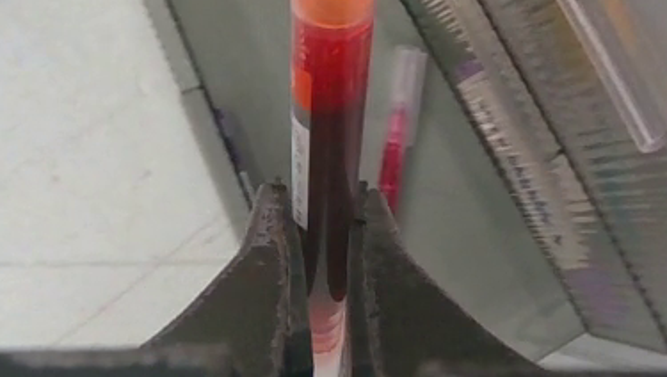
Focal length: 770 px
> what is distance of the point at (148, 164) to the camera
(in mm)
326 millimeters.
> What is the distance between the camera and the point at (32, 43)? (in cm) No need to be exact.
31 centimeters.
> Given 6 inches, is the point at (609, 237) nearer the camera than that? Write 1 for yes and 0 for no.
0
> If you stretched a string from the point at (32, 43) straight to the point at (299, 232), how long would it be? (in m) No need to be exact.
0.24 meters.
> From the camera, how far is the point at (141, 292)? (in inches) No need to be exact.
13 inches.
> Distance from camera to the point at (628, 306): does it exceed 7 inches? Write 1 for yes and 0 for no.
1
